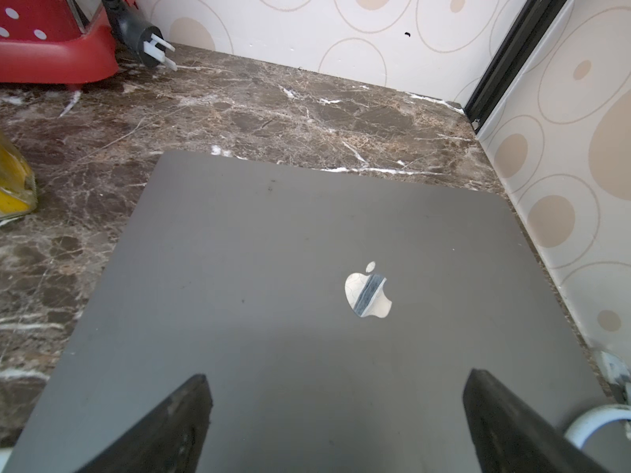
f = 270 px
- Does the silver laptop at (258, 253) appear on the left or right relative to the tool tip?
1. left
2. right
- 1
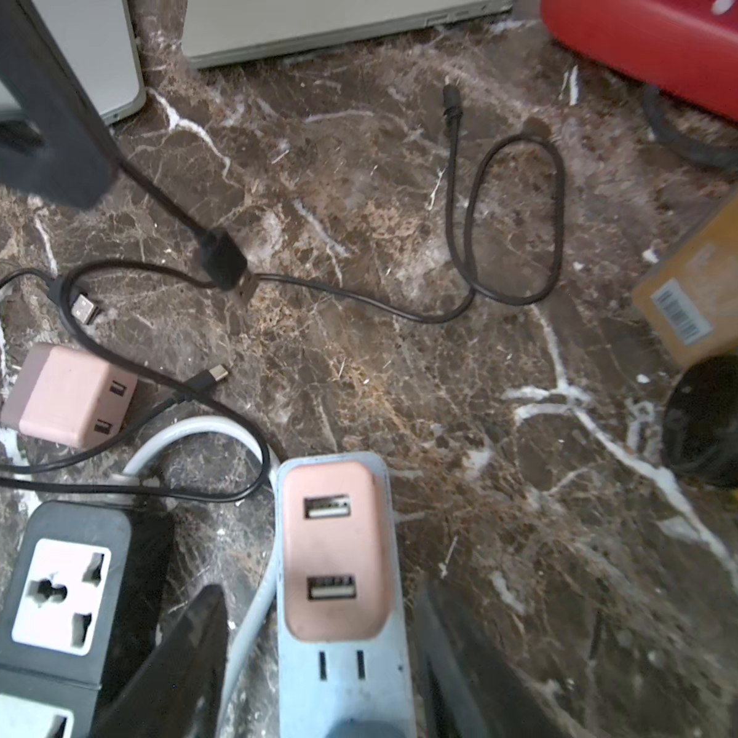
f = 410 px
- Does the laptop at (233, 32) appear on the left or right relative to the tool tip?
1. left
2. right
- 1
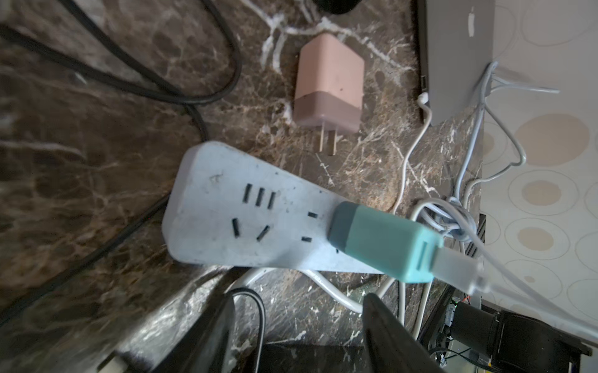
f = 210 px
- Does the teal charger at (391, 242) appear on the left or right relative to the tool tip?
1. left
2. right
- 2
